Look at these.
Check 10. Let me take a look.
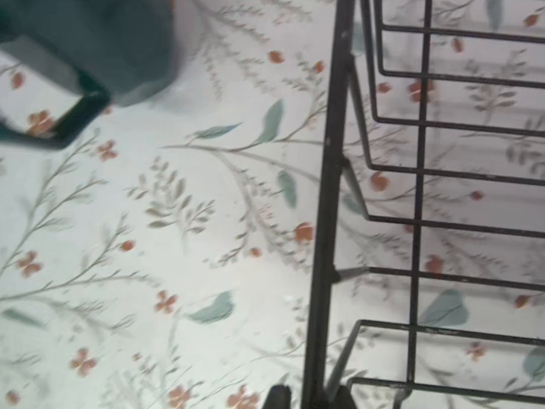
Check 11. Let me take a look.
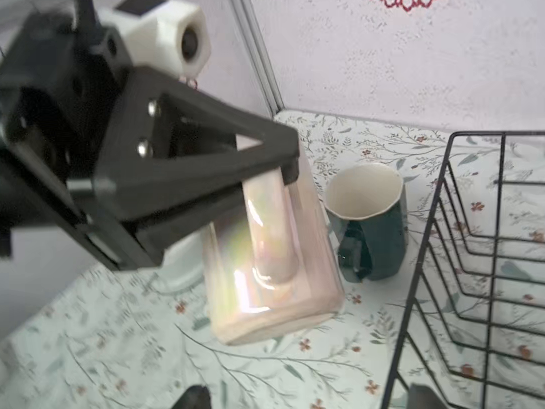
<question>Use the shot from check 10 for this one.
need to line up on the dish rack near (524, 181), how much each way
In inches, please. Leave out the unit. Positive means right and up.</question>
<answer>(5.1, 0.5)</answer>
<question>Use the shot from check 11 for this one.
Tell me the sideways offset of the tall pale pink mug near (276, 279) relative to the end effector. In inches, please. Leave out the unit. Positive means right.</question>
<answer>-0.6</answer>
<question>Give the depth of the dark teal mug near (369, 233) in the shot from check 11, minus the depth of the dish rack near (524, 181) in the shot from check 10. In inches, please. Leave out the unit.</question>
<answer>5.2</answer>
